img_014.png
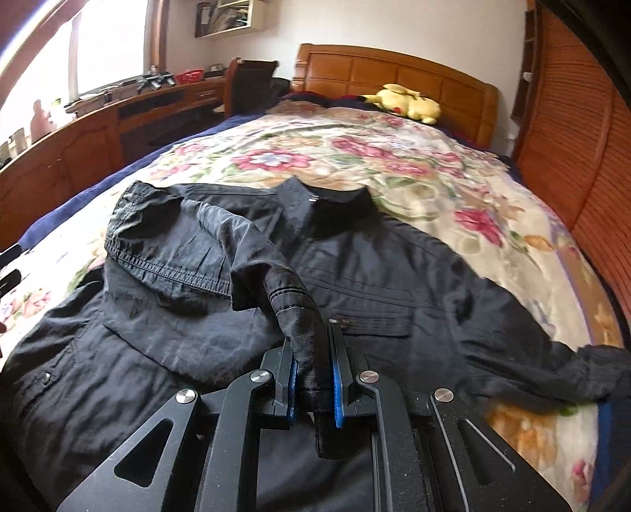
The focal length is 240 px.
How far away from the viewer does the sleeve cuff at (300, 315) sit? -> approximately 9.3 centimetres
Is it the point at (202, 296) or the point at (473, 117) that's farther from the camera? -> the point at (473, 117)
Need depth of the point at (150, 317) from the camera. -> approximately 17.6 centimetres
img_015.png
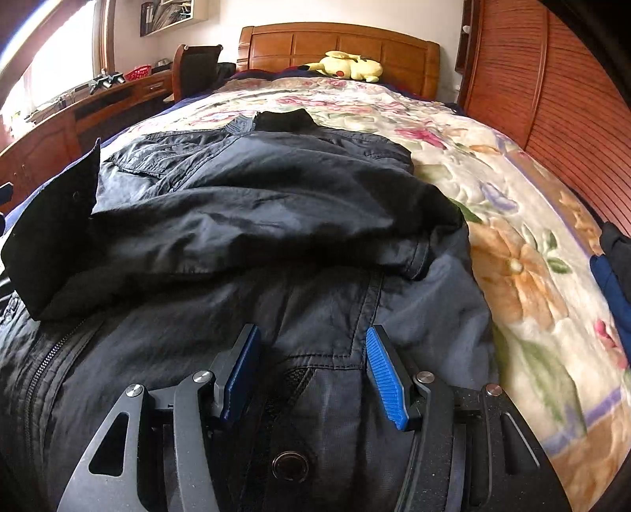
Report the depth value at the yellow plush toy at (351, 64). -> approximately 113.2 centimetres
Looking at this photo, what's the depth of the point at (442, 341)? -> approximately 11.1 centimetres
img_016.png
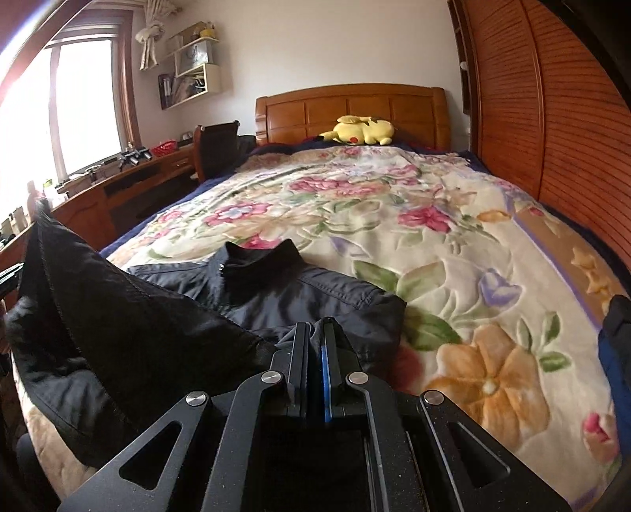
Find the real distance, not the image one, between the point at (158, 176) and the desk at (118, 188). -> approximately 32.6 centimetres
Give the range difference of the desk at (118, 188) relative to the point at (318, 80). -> approximately -40.2 centimetres
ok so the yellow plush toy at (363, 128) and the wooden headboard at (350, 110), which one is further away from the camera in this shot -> the wooden headboard
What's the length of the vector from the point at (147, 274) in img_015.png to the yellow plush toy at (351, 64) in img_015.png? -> approximately 168.1 centimetres
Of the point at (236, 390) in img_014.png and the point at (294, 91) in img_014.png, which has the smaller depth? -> the point at (236, 390) in img_014.png
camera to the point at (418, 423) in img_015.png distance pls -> approximately 5.9 centimetres
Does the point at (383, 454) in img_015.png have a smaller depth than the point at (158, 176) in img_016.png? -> yes
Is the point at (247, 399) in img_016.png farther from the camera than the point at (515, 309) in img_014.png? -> no
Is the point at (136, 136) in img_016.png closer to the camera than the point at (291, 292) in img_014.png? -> no
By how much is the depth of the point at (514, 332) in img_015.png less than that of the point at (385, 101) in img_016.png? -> 121.6 centimetres
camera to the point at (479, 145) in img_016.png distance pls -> approximately 104.0 centimetres
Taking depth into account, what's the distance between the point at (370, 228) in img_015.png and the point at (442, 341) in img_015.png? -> approximately 7.8 centimetres
